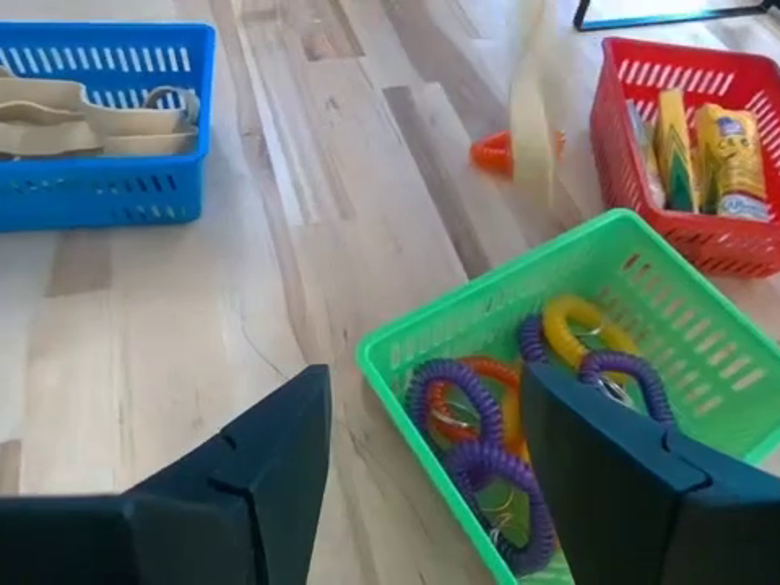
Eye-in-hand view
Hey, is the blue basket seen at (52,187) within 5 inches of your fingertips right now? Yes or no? no
